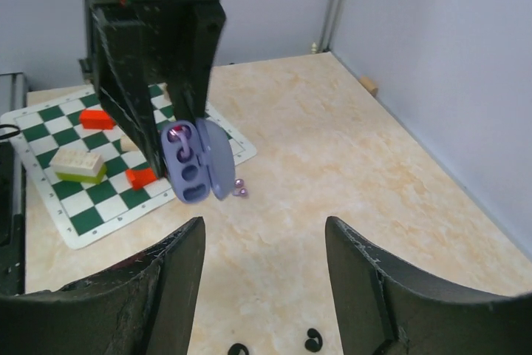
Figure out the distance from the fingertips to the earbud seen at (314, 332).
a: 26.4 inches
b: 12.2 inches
b
